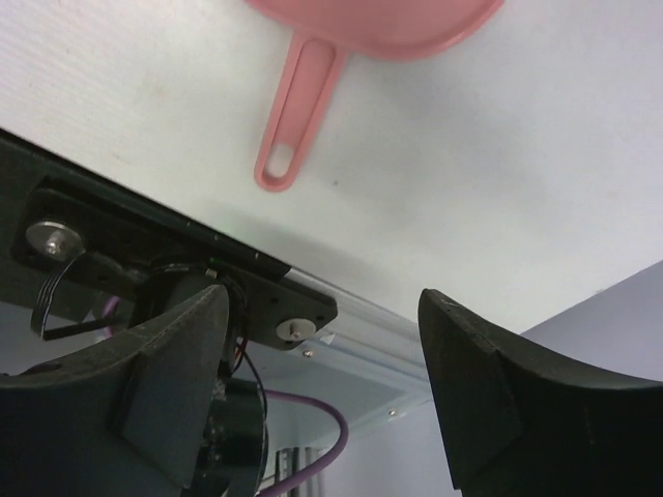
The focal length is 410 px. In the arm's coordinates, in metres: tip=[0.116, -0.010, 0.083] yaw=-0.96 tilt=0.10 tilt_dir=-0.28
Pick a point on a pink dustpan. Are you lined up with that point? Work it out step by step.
Pink dustpan: pixel (404, 30)
Spot straight below the gripper: (310, 162)
Offset right in the picture ≈ 0.039 m
Offset up in the picture ≈ 0.063 m
Picture right, in the arm's axes = (cos(yaw), sin(yaw)) = (cos(-0.96), sin(-0.96)) = (0.574, -0.819)
Picture up, in the arm's axes = (-sin(yaw), cos(yaw)) = (0.819, 0.574)
Move = offset right × picture right + offset up × picture up = 0.039 × (0.574, -0.819) + 0.063 × (0.819, 0.574) = (0.074, 0.004) m
Goal = tip + move = (0.116, -0.010) + (0.074, 0.004) = (0.190, -0.006) m
Distance to move = √(0.074² + 0.004²) = 0.074 m
Lined up (within 0.02 m)? 0.074 ≥ 0.02, so no
